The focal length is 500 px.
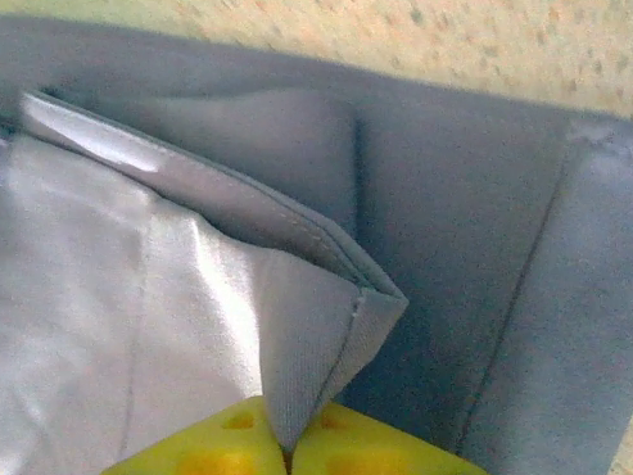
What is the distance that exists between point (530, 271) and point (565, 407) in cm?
3.2

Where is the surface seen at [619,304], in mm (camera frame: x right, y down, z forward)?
(67, 15, 115)

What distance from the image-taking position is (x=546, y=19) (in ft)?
0.465

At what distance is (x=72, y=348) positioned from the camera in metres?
0.154

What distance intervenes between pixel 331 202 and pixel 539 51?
0.071 m

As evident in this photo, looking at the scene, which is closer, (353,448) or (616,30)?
(353,448)

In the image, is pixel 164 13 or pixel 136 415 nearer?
pixel 136 415

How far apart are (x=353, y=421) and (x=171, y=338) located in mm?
80

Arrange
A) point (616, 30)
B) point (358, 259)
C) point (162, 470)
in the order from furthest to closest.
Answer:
point (616, 30) → point (358, 259) → point (162, 470)

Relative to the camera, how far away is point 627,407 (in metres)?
0.120

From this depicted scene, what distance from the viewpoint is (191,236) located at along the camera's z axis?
0.136 m

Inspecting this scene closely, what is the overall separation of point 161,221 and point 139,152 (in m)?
0.021

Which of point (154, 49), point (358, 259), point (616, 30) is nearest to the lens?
point (358, 259)

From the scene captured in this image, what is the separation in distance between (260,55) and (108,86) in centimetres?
5.7

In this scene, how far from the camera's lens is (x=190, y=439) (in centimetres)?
7.3

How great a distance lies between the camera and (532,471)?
12.3 centimetres

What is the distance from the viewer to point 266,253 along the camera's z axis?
0.120 metres

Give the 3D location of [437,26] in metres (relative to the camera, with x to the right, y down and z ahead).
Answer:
(0.036, -0.063, 0.151)

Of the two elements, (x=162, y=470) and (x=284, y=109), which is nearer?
(x=162, y=470)

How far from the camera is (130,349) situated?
148 mm

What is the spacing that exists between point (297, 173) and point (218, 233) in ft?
0.087

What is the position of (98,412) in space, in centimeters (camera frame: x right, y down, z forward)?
(-6.9, 5.5, 15.3)

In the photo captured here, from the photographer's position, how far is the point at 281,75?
0.164 metres
